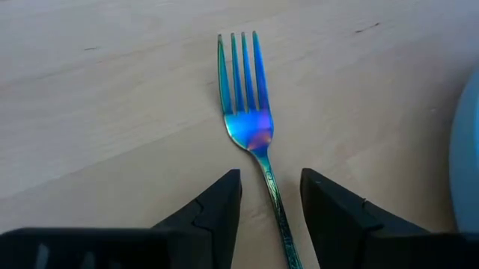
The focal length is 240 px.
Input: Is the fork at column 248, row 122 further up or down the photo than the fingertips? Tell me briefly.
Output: In the photo, the fork at column 248, row 122 appears further up.
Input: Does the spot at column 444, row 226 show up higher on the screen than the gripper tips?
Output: No.
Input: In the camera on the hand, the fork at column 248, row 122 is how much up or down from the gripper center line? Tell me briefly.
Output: 1.0 in up.
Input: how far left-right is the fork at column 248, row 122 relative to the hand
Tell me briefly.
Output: 0.3 in left.
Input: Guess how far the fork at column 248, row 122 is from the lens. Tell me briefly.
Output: Depth: 4.2 in.
